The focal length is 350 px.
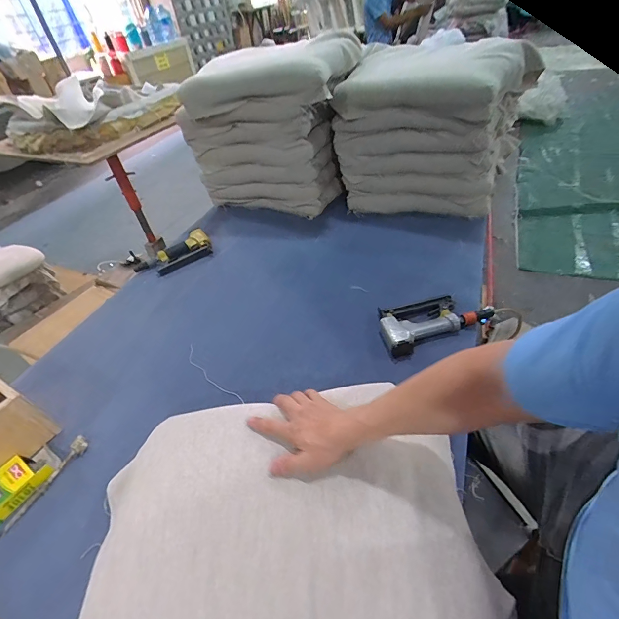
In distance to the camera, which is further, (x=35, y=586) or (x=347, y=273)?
(x=347, y=273)

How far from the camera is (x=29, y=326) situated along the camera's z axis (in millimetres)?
1746

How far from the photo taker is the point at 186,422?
24.52 inches

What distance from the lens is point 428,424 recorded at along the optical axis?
0.457 m

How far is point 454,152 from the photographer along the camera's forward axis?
100.2 cm

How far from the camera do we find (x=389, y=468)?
0.516m

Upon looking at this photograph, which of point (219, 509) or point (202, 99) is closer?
point (219, 509)

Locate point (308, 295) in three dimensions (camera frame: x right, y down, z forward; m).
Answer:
(-0.004, -0.040, 1.000)

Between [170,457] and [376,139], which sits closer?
[170,457]

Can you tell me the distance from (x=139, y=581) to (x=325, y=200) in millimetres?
1092

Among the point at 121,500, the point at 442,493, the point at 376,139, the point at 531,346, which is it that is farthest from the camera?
the point at 376,139

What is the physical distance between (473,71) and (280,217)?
2.327 ft

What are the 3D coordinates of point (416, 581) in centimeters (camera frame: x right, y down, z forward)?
(13.2, 33.6, 43.4)

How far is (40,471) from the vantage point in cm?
64.3

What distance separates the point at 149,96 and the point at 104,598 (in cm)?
163.1

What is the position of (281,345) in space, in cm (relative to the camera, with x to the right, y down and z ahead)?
(-7.0, 9.0, 86.8)

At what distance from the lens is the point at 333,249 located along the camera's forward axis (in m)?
1.087

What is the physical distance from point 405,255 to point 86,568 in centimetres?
96.9

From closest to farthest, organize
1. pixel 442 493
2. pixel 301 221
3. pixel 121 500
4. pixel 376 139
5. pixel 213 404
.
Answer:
pixel 442 493 < pixel 121 500 < pixel 213 404 < pixel 376 139 < pixel 301 221

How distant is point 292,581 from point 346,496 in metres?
0.123

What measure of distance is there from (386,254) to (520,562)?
2.757ft

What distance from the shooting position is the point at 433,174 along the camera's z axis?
1.071 m

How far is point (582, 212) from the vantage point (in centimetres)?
225.2
